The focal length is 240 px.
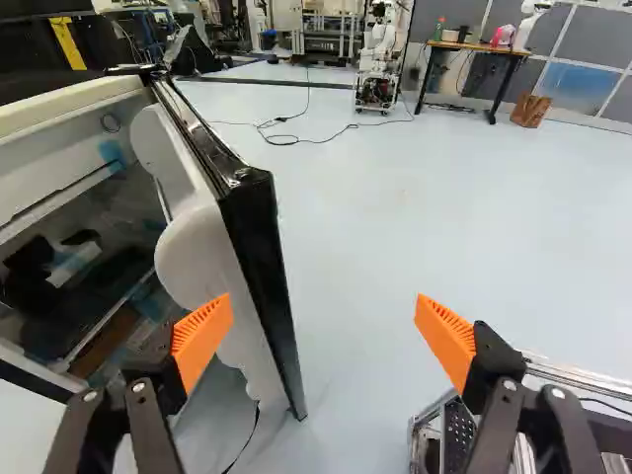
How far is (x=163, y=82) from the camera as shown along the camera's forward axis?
15.96 inches

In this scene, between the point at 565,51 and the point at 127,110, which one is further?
the point at 565,51

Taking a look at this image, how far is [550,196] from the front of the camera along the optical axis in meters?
1.73

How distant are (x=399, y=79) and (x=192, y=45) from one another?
386.5 centimetres

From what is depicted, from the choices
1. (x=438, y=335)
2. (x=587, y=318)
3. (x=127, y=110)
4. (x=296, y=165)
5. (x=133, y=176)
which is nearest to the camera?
(x=438, y=335)

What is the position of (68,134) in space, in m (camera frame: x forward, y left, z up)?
(0.384, 0.433, 0.187)

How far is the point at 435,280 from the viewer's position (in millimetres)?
1124

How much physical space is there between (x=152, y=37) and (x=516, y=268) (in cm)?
715.9

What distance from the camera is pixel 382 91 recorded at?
112.39 inches

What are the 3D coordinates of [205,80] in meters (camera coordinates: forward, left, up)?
(4.240, 2.171, 2.997)

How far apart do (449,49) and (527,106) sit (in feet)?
3.72

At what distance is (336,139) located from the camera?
234.5 centimetres

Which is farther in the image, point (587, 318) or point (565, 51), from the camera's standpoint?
point (565, 51)

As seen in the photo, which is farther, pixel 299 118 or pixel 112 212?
pixel 299 118

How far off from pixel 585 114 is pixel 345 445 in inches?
175.47

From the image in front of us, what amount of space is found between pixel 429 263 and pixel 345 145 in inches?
59.49

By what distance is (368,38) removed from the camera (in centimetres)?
251.8

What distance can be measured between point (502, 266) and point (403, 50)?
9.480 feet

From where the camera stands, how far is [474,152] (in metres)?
2.23

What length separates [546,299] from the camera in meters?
1.09

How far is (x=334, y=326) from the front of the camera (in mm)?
901

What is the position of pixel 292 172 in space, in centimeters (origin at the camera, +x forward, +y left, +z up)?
(182.7, 25.4, 56.8)

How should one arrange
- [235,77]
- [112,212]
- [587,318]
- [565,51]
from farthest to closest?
[235,77], [565,51], [587,318], [112,212]
